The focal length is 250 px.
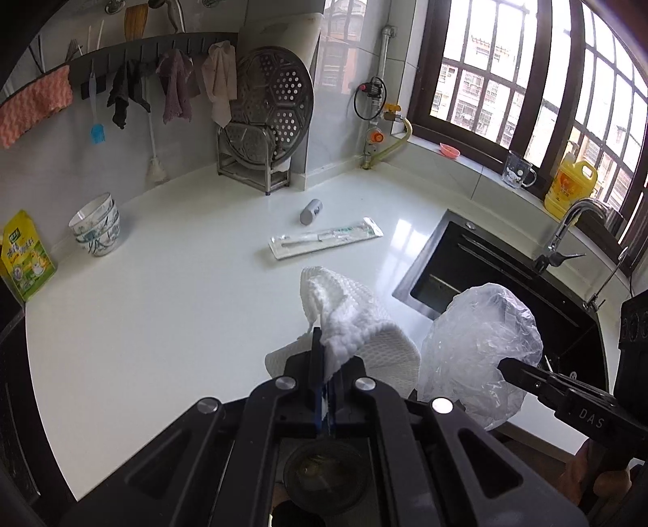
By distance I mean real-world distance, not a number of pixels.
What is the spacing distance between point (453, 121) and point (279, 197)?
0.757m

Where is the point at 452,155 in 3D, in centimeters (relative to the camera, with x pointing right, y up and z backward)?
(39.4, 35.4, -62.6)

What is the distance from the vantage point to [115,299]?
0.305 meters

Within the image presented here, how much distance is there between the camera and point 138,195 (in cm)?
47.3

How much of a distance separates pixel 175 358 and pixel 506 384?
35.8 cm

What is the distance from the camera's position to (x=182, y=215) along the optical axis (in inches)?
19.16

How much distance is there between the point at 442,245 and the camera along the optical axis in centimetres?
66.6

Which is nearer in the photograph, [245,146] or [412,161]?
[245,146]

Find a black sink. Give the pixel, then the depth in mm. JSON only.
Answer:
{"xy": [506, 276], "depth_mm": 575}

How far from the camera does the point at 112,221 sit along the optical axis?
13.75 inches

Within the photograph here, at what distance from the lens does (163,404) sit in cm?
21.8

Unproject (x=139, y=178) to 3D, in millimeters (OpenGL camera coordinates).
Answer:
(-454, 228, -455)

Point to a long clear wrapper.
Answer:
[324, 241]

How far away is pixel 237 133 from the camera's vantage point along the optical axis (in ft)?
1.763

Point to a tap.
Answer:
[572,213]

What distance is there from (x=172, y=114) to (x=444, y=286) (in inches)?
33.74

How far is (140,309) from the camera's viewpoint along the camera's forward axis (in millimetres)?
304

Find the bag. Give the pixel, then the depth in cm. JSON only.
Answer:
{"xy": [482, 345], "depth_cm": 16.2}

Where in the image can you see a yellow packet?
(26, 256)

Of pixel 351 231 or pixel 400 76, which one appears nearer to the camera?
pixel 351 231

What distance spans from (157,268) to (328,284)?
1.229 feet

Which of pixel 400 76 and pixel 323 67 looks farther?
pixel 400 76

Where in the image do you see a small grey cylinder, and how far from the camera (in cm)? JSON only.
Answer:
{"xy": [310, 212], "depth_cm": 49.1}
